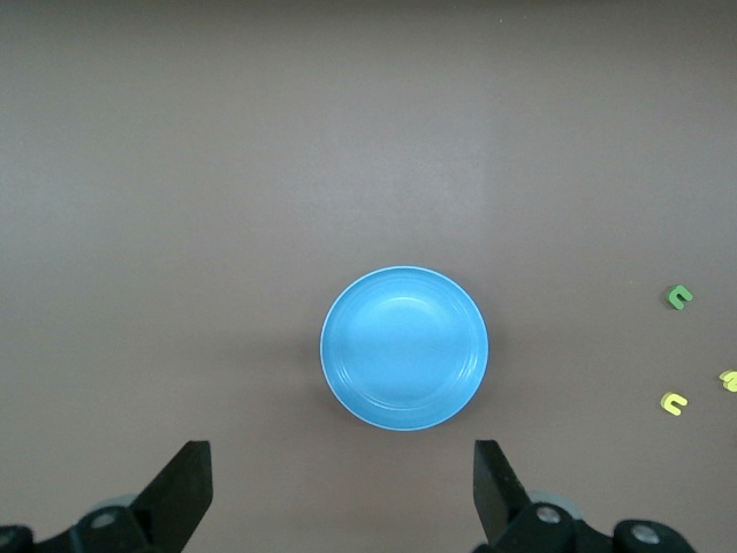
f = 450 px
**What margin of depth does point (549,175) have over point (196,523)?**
39.2 cm.

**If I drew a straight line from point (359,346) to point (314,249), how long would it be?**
12.9 cm.

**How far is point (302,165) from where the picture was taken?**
53.6 cm.

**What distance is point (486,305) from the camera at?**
54.2 cm.

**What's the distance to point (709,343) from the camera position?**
53.6 cm.

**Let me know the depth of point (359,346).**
54.1 cm.

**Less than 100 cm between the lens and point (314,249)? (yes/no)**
Yes.

